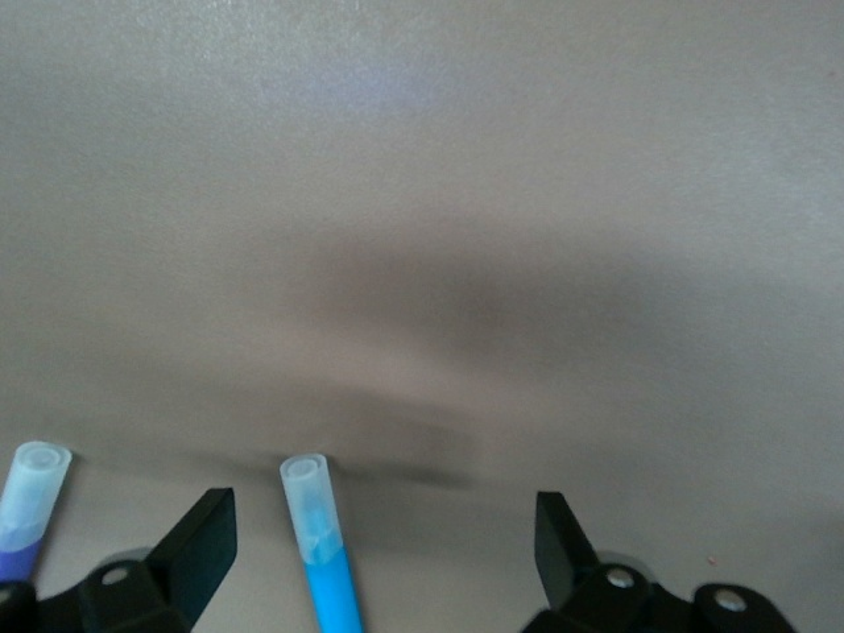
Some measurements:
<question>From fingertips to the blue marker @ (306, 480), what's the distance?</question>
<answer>30 millimeters</answer>
